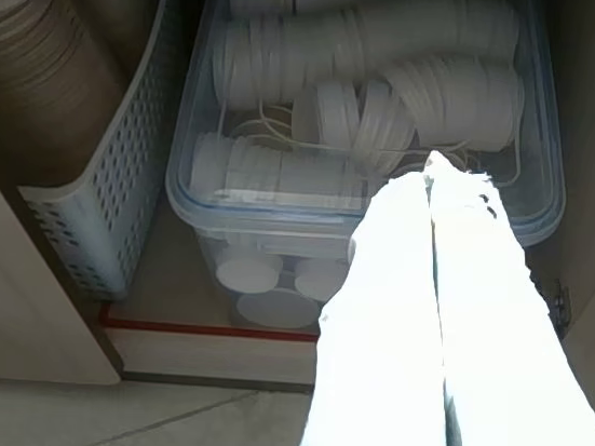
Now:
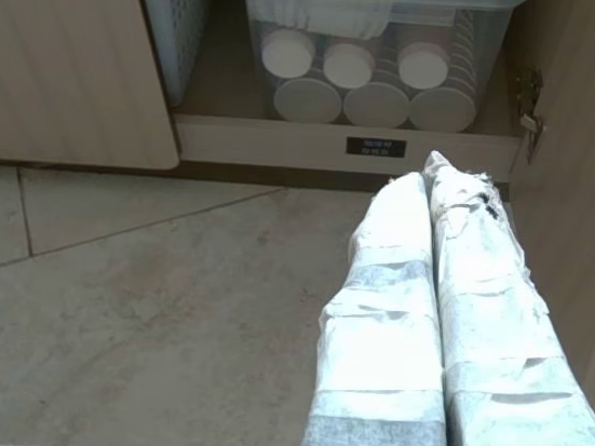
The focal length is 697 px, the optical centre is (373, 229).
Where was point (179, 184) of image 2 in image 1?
[129, 388]
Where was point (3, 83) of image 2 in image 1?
out of view
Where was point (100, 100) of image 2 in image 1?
[12, 332]
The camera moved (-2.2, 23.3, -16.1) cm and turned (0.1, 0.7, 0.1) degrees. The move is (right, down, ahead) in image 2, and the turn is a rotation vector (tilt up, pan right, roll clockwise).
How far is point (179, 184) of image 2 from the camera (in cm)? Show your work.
Same point in image 1: (129, 388)
Lens distortion: small
With the camera's turn undone = (129, 388) rotated by (-0.1, -0.7, -0.1) degrees = (120, 390)
Disparity in y = 390 - 184 = 206 px
Pixels from centre = 390 - 229 = 161 px
Depth = (focal length * move down - pixels from centre * move ahead) / disparity = (697 * 23.3 - 161 * (-16.1)) / 206 = (16240.1 - (-2592.1)) / 206 = 18832.2 / 206 = 91.4 cm
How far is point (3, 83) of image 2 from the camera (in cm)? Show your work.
Same point in image 1: out of view, so can't triangulate
Depth ≈ 74.4 cm
